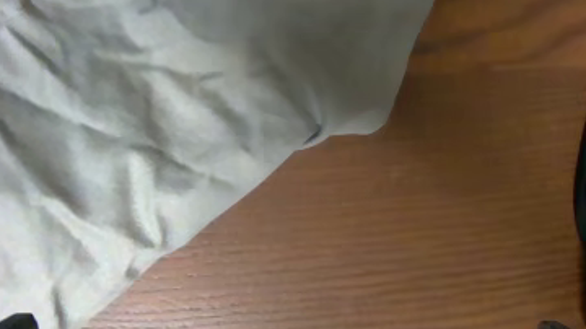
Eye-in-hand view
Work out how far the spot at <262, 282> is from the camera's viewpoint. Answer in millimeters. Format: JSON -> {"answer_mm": 279}
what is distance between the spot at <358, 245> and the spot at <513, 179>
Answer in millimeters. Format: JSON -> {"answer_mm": 94}
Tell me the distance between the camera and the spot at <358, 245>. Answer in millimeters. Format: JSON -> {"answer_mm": 284}
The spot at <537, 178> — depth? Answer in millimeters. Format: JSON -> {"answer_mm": 294}
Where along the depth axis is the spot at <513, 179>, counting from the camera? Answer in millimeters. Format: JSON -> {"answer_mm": 293}
